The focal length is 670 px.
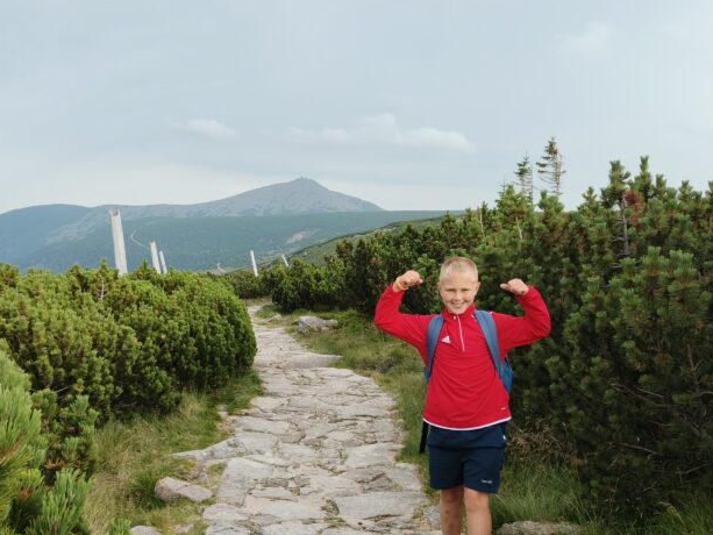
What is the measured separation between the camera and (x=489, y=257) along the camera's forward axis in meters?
5.65

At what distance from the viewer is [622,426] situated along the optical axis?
4.02 metres

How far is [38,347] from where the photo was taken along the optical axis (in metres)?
5.77

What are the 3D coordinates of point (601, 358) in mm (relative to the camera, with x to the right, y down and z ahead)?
(1362, 521, 3899)

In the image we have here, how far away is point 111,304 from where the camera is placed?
794 centimetres

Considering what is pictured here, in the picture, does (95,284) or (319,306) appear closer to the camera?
(95,284)

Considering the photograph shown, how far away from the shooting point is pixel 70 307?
7.06 meters

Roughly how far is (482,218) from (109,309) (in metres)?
5.99

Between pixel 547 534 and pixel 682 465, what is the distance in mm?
885

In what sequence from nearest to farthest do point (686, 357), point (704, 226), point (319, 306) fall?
point (686, 357) → point (704, 226) → point (319, 306)

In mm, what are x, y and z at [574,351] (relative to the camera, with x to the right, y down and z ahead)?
(1334, 533, 4297)

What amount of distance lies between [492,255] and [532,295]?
6.00 feet

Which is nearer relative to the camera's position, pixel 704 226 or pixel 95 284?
pixel 704 226

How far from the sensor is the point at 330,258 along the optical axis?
18211mm

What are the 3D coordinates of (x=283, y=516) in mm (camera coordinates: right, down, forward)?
(-583, 1973, 5159)

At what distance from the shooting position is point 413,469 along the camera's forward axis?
6.23 meters

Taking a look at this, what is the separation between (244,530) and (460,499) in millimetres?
1765

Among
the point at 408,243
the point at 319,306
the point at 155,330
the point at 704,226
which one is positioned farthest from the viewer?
the point at 319,306

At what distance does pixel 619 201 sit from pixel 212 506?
3917 mm

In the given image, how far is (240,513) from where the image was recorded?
5187 millimetres

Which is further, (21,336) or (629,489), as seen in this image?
(21,336)

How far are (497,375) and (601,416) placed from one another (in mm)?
816

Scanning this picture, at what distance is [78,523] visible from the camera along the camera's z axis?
6.66ft
